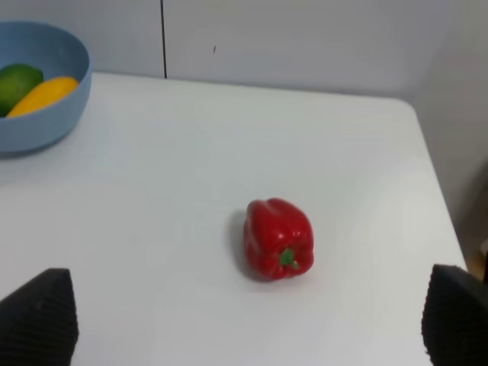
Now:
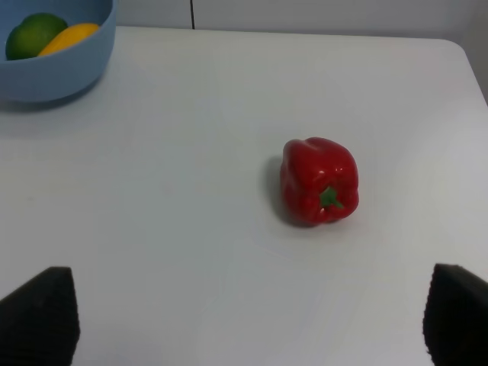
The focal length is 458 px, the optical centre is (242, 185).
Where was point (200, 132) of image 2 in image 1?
[170, 185]
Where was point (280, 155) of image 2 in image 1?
[243, 211]
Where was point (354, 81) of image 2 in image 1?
[314, 137]
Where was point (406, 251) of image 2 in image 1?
[355, 307]
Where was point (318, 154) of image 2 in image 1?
[278, 218]
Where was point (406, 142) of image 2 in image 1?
[358, 200]
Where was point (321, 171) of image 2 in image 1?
[280, 235]
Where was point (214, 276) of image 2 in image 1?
[179, 331]
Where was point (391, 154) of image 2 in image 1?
[345, 211]
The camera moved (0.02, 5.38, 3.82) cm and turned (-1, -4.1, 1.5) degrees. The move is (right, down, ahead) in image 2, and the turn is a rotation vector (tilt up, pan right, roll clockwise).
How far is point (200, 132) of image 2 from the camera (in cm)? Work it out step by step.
Match in image 1: (170, 185)
Lens distortion: small
With the camera's turn undone = (170, 185) rotated by (1, 4.1, -1.5) degrees = (203, 178)
Shift in y = 178 - 132 = 46 px
Pixels from centre = 178 - 185 = -7 px
Depth = (focal length × move down - pixels from centre × move ahead) / shift = (458 × 5.38 - (-7) × 3.82) / 46 = (2464.04 - (-26.74)) / 46 = 2490.78 / 46 = 54.1 cm
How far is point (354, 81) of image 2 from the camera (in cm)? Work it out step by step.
Match in image 1: (314, 137)
Lens distortion: small
With the camera's turn undone = (314, 137) rotated by (1, 4.1, -1.5) degrees = (347, 126)
Shift in y = 126 - 81 = 45 px
Pixels from centre = 126 - 185 = -59 px
Depth = (focal length × move down - pixels from centre × move ahead) / shift = (458 × 5.38 - (-59) × 3.82) / 45 = (2464.04 - (-225.38)) / 45 = 2689.42 / 45 = 59.8 cm
